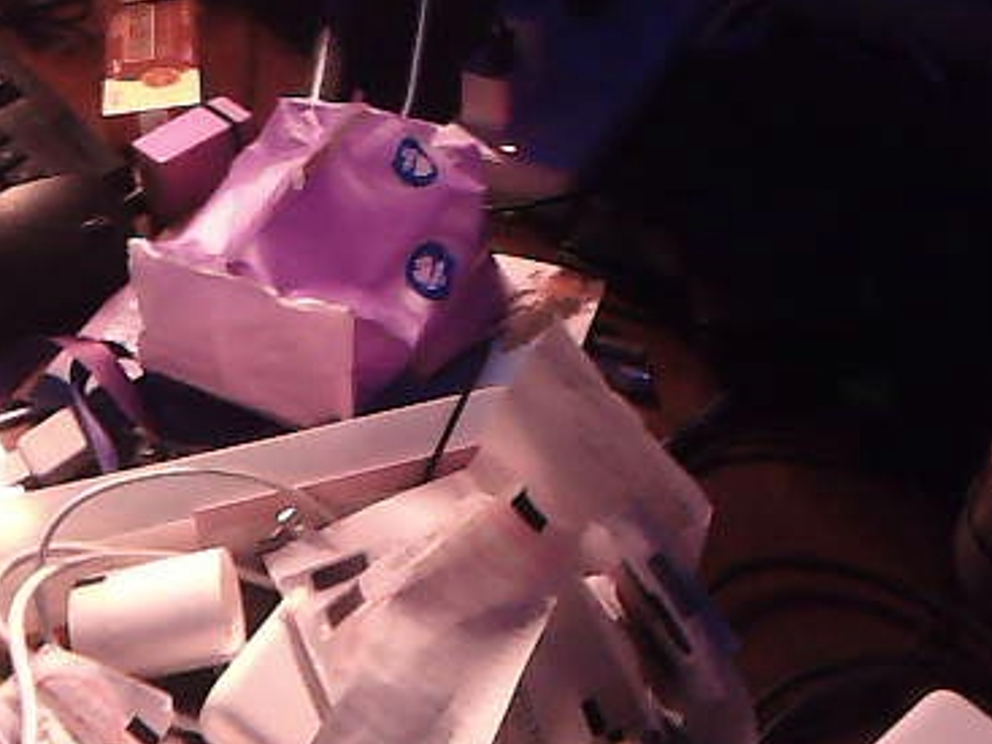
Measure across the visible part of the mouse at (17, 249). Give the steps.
True size ~ 6.4 cm
Edges: (17, 185), (17, 334)
Size in pixels = 334 - 185 = 149 px
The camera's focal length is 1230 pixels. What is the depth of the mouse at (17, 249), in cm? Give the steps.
Distance from the camera = focal length * true size / size in pixels = 1230 * 6.4 / 149 = 52.8 cm
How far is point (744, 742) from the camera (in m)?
0.304
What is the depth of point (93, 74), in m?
0.678
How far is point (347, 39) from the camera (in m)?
0.686
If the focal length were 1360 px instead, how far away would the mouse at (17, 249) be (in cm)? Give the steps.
Distance from the camera = focal length * true size / size in pixels = 1360 * 6.4 / 149 = 58.4 cm
